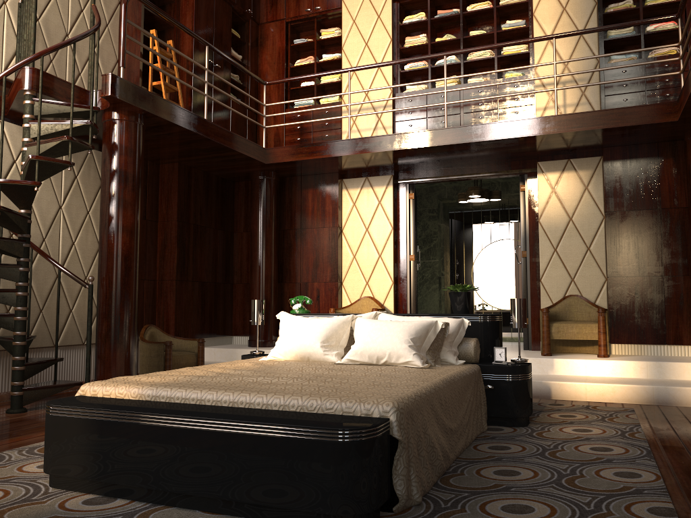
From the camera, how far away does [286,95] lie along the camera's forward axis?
743 cm

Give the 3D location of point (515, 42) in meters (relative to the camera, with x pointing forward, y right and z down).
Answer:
(5.38, 1.53, -1.95)

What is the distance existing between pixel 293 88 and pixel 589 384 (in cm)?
473

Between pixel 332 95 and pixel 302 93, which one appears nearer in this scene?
pixel 332 95

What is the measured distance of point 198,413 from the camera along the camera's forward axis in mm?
2119

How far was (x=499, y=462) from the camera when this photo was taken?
2701 mm

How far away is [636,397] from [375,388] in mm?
2856

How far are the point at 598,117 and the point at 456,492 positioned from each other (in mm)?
3874

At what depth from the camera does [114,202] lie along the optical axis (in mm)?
4505

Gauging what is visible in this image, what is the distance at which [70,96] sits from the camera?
4.44m

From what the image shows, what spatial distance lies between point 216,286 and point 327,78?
2.76m

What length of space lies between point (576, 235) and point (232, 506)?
184 inches

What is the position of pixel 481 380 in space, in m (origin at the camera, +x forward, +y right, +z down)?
(3.47, 0.79, 0.71)

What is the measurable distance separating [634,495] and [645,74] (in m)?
4.69

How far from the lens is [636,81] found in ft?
18.7

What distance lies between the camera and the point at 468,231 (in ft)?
26.5

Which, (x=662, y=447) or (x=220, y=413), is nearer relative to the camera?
(x=220, y=413)

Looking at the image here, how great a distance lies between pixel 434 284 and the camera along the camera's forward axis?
7860mm

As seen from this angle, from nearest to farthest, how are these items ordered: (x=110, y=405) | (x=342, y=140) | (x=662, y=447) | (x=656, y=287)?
(x=110, y=405), (x=662, y=447), (x=656, y=287), (x=342, y=140)

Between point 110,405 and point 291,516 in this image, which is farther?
point 110,405

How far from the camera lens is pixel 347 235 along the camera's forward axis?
665cm

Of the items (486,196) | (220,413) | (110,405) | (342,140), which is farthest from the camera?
(486,196)

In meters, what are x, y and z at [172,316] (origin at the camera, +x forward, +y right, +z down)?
(6.06, -1.75, 0.58)
